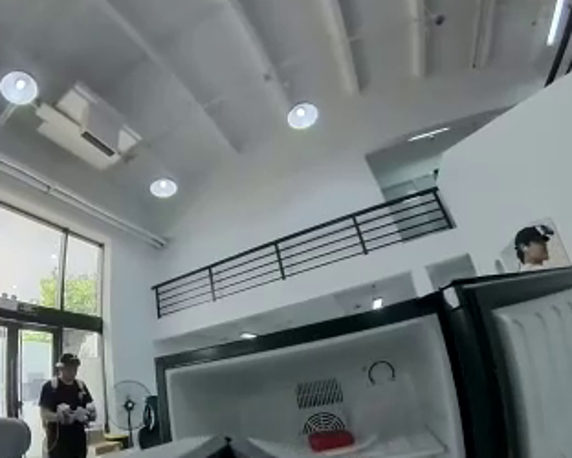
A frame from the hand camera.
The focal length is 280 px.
**So is the spot at 330,440 further from the camera than 0.2 m, would you say?**
yes

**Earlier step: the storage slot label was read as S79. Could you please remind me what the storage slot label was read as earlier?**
The storage slot label was read as S79.

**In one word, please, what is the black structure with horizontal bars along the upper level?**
Railing

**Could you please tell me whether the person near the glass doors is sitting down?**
No, they're standing.

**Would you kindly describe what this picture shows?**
It shows a bright, white-walled room with a high ceiling and an upper balcony, seen from a low tilted angle, with an open appliance in front and two people in dark caps in the background.

